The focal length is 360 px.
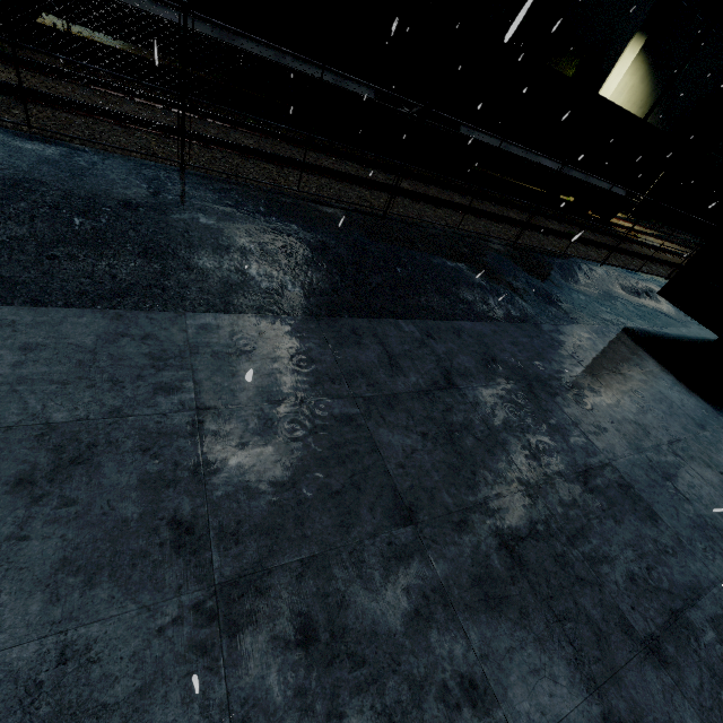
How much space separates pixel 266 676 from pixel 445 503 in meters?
1.66

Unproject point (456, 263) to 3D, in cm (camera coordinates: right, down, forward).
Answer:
(203, -208, 768)

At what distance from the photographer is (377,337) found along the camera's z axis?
4340 mm

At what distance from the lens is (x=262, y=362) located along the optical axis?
11.2 feet

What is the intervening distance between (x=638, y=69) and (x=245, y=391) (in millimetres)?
30769

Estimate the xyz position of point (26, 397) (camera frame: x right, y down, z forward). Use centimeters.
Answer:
(-226, 24, 244)

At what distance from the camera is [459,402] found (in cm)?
393

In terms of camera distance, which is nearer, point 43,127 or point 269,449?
point 269,449

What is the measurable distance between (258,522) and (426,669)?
1.29 metres

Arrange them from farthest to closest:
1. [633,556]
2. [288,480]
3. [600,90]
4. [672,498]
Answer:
[600,90] → [672,498] → [633,556] → [288,480]

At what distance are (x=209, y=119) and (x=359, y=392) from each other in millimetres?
8744

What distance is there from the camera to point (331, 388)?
3.45 m

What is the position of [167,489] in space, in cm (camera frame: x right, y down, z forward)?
(-123, 82, 230)

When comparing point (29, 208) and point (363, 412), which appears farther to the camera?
point (29, 208)

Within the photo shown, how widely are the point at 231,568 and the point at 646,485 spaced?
14.0 feet

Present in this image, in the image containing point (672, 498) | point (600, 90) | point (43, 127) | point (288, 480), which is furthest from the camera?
point (600, 90)

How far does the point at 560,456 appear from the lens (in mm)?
3812

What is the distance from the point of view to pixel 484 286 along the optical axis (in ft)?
24.5

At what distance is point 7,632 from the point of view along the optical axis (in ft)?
5.37

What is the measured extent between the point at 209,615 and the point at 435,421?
7.83 ft

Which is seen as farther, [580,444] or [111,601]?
[580,444]

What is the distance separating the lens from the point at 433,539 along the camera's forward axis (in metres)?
2.65

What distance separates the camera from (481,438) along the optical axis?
362cm
